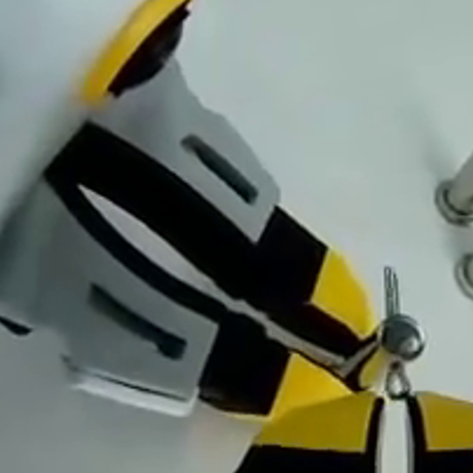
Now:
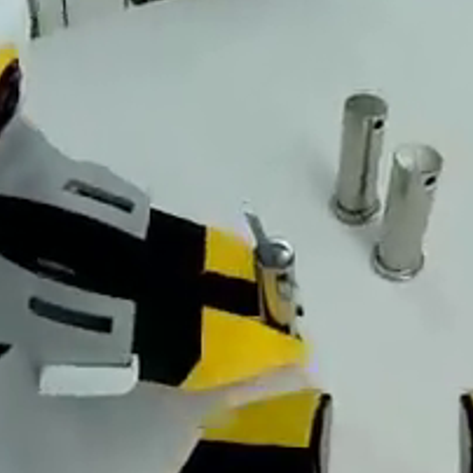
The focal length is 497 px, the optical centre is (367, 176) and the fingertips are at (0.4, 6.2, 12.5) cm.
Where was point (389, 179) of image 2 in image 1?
out of view
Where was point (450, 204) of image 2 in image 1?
out of view
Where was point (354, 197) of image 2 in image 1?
[466, 199]
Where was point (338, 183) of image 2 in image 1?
[455, 178]
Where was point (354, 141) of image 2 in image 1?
out of view
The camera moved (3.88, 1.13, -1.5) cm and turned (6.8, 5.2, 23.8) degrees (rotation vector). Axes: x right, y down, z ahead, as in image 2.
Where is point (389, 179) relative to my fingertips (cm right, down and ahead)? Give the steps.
In image 1: out of view, so can't triangulate
Estimated depth ≈ 20.6 cm
Right of the camera = (x - centre x) × depth / focal length = (389 - 367) × 20.6 / 497 = 0.9 cm
Down from the camera = (y - centre y) × depth / focal length = (179 - 176) × 20.6 / 497 = 0.1 cm
From the fingertips = (right, down, depth) - fingertips = (0.9, 0.1, 20.6) - (0.4, 6.2, 12.5) = (0.5, -6.1, 8.1) cm
If I closed now, would that point be between the fingertips? no
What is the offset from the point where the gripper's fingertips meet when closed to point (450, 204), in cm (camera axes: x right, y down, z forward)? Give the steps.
In image 1: out of view, so can't triangulate
Estimated depth ≈ 27.0 cm
Right of the camera = (x - centre x) × depth / focal length = (450 - 367) × 27.0 / 497 = 4.5 cm
Down from the camera = (y - centre y) × depth / focal length = (204 - 176) × 27.0 / 497 = 1.5 cm
From the fingertips = (right, down, depth) - fingertips = (4.5, 1.5, 27.0) - (0.4, 6.2, 12.5) = (4.1, -4.7, 14.5) cm
If I closed now, would that point be between the fingertips? no
